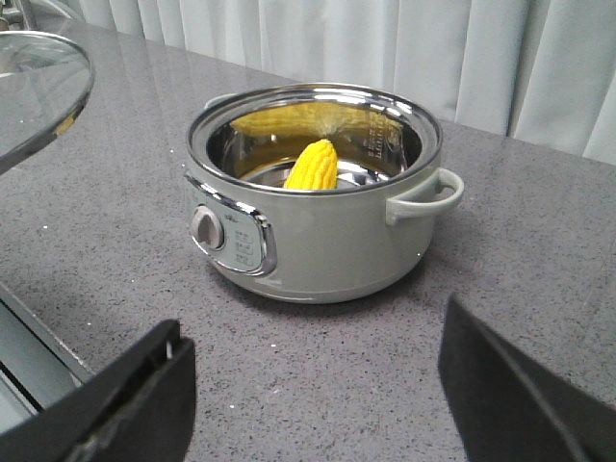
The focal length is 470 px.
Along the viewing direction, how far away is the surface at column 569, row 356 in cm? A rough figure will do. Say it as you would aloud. Forty centimetres.
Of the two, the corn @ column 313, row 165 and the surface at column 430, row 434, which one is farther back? The corn @ column 313, row 165.
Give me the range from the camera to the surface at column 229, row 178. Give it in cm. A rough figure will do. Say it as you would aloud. Thirty-eight centimetres.
